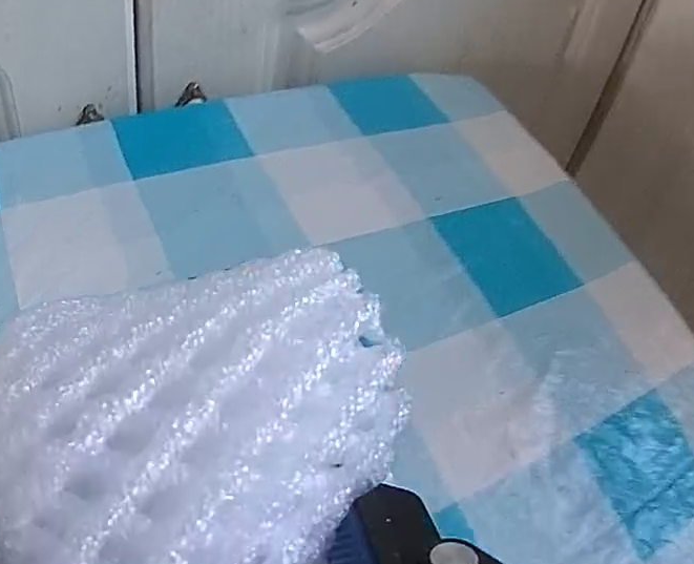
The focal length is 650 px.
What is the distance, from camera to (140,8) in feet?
0.83

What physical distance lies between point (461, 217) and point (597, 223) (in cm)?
8.1

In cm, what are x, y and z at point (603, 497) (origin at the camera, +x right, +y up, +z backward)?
(9.7, -7.7, -21.5)

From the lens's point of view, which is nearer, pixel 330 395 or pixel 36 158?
pixel 330 395

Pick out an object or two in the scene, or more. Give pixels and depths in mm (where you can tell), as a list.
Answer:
- white foam net (185, 489)
- checked tabletop (519, 262): 277 mm

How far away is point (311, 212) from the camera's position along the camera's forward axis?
0.869ft

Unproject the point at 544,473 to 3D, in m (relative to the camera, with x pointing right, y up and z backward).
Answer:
(0.073, -0.066, -0.215)

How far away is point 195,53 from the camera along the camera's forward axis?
28.8 cm

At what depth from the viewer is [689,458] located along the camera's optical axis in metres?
0.23

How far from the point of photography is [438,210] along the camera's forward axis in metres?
0.28

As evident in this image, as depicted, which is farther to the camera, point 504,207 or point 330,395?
point 504,207

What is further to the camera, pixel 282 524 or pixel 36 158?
pixel 36 158

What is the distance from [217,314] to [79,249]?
148 millimetres

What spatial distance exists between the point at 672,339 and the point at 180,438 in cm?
25.7

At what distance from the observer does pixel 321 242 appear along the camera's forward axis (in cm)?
25.6

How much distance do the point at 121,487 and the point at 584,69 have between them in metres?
0.51

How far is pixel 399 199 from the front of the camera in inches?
11.16

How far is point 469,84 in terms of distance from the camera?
0.36 m
